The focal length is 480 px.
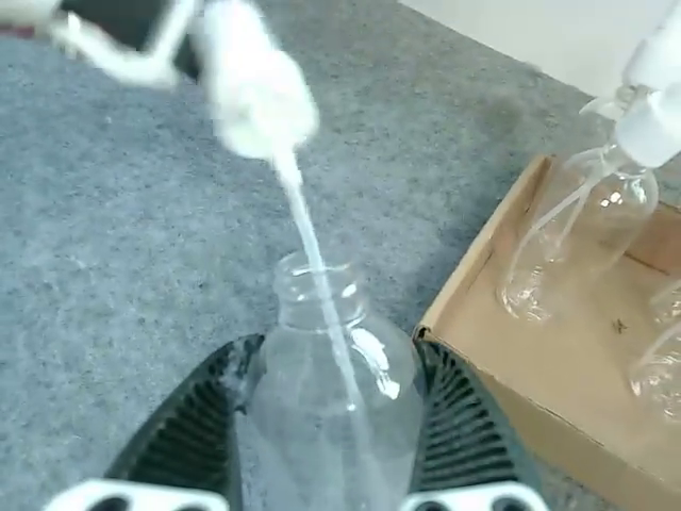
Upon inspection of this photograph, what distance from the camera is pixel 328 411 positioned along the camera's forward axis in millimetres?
109

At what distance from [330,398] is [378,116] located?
29.0 cm

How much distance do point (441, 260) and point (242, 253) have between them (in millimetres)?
113

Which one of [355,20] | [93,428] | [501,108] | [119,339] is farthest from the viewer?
[355,20]

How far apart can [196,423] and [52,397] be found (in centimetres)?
15.8

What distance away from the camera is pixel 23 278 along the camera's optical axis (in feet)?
0.808

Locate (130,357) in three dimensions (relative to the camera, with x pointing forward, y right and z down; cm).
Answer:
(22.4, -10.4, 4.7)

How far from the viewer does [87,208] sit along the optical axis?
0.921 ft

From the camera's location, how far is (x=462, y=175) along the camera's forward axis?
12.85 inches

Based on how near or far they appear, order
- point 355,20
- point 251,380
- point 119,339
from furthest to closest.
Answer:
point 355,20 > point 119,339 > point 251,380

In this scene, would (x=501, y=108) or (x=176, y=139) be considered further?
(x=501, y=108)

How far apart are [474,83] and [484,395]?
1.174ft

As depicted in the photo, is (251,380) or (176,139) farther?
(176,139)

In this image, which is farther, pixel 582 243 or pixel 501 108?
pixel 501 108

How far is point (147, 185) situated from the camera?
0.296 metres

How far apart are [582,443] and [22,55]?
459 millimetres

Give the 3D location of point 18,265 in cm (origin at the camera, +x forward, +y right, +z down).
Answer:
(25.1, -17.5, 0.5)

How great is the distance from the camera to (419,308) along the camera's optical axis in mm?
254

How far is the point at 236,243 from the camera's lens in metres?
0.272

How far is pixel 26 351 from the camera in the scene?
221mm

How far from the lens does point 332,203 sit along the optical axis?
0.299 meters

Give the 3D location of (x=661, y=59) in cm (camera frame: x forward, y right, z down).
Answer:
(19.9, 12.8, -8.2)

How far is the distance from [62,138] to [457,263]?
0.877 ft
